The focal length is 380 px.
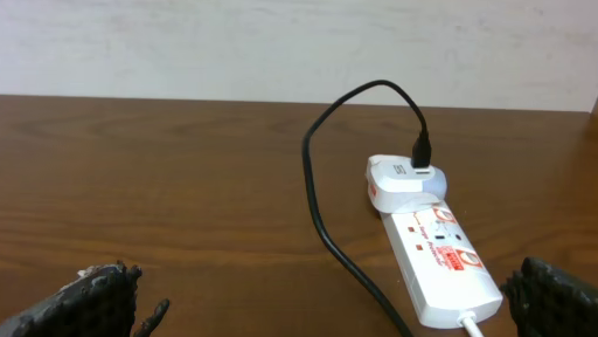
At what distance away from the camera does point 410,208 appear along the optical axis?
34.5 cm

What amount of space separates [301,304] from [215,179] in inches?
7.46

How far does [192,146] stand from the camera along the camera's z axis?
0.487 meters

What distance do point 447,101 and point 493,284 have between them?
0.414 meters

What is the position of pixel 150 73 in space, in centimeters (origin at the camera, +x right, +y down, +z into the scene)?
(-22.7, -14.6, 58.6)

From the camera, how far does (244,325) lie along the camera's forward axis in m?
0.276

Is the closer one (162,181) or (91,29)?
(162,181)

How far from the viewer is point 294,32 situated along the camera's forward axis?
0.562m

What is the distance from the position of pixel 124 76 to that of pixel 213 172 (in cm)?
26.7

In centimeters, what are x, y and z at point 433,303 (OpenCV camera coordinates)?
(9.7, 9.6, 26.8)

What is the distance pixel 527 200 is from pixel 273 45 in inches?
15.79

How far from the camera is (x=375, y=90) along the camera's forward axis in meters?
0.619

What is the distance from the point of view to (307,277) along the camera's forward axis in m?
0.314

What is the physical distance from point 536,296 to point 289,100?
1.836 feet

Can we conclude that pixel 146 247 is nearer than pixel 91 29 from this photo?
Yes

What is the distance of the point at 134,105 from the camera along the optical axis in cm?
58.2

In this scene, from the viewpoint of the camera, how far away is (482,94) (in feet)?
2.057

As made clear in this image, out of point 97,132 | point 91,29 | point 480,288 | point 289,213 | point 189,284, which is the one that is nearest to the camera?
point 480,288

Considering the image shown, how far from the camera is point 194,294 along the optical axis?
297 mm

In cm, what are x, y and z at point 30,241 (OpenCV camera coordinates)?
(-23.3, 6.4, 34.0)

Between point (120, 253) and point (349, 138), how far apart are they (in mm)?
315

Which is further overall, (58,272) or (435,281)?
(58,272)

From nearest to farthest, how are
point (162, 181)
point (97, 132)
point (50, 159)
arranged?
point (162, 181) < point (50, 159) < point (97, 132)
